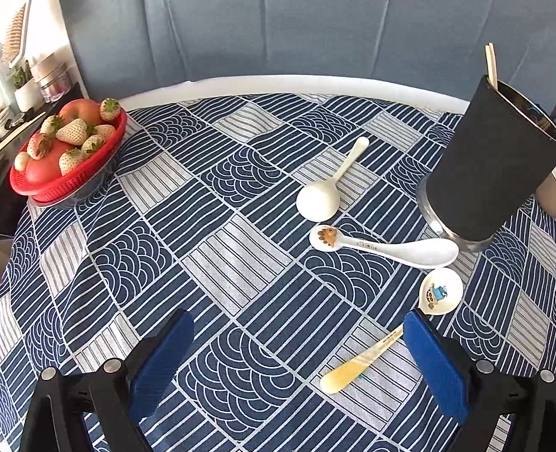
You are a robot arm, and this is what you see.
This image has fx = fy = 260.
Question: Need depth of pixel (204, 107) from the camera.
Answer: 368 millimetres

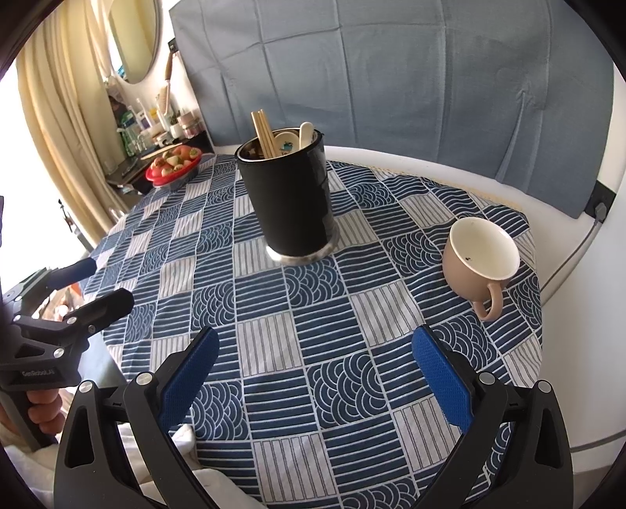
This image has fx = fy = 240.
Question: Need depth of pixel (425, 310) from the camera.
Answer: 262 millimetres

